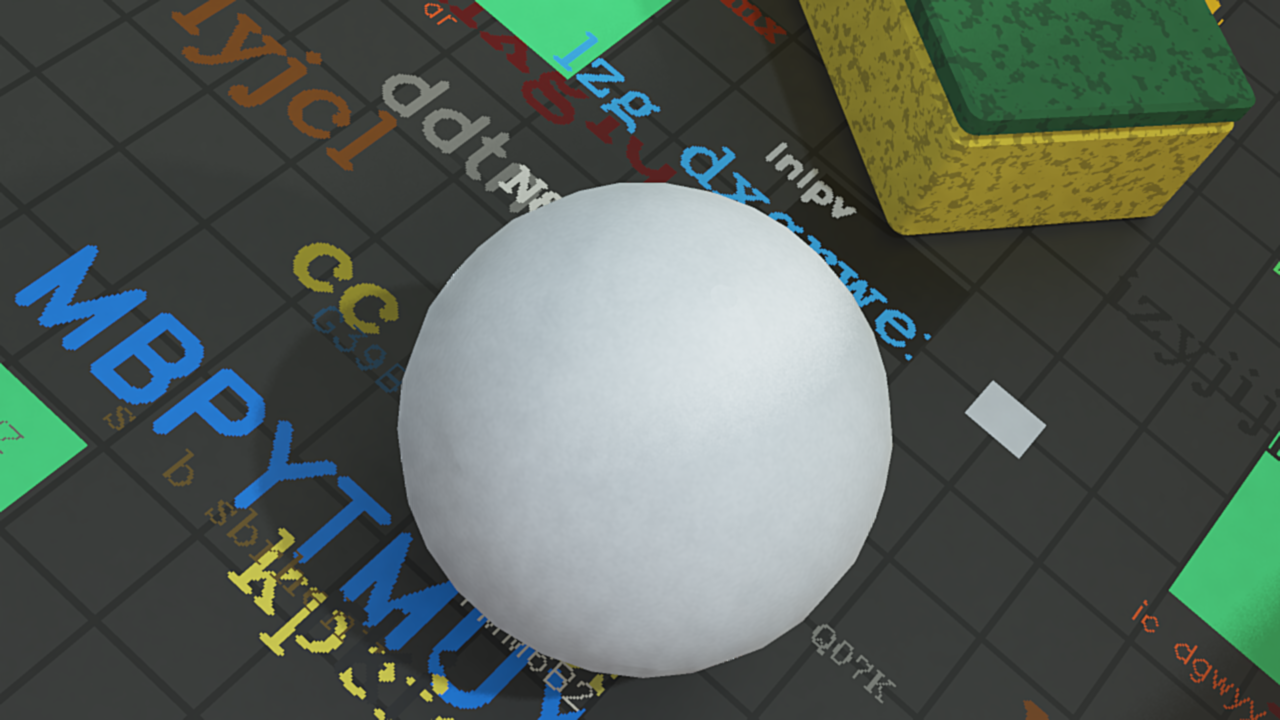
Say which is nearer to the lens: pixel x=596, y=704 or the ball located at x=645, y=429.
The ball located at x=645, y=429.
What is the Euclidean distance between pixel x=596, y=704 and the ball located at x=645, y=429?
Approx. 6.3cm.
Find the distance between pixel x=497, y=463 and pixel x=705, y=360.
Approx. 2.8cm.
